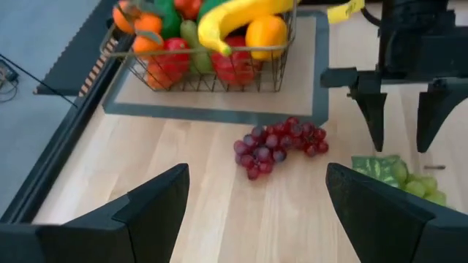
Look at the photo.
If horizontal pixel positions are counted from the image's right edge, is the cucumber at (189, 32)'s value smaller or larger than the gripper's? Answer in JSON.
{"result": "larger"}
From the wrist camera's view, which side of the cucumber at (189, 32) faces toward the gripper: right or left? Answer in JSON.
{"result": "right"}
